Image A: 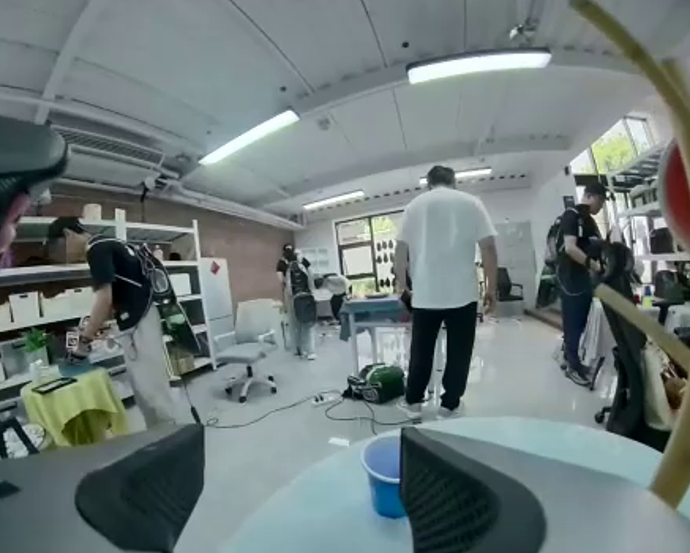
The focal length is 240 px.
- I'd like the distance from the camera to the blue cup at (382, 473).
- 21 centimeters
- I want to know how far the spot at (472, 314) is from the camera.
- 142 centimeters
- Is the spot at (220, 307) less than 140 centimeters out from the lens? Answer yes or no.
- no
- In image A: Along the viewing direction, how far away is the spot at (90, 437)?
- 79 centimeters
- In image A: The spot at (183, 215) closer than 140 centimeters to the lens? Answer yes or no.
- no
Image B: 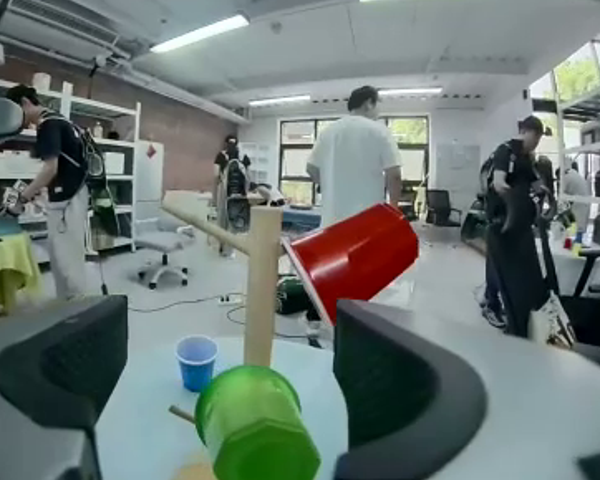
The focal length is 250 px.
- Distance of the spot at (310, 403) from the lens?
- 42 centimeters
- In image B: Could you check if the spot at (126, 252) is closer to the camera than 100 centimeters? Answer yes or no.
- no
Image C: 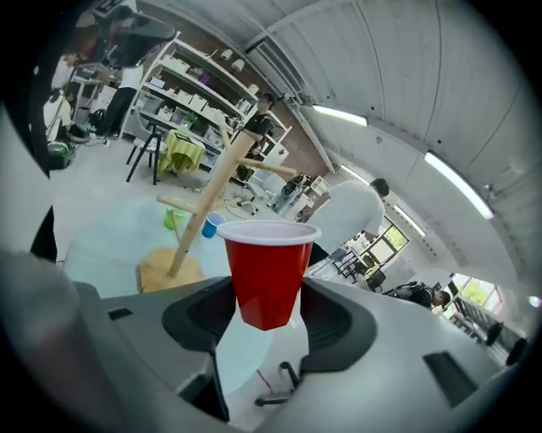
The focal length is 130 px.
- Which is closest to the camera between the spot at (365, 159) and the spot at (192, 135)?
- the spot at (192, 135)
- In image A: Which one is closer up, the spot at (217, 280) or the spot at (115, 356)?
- the spot at (115, 356)
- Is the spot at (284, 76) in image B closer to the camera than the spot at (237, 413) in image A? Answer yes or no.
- no
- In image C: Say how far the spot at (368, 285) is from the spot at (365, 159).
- 402 centimeters
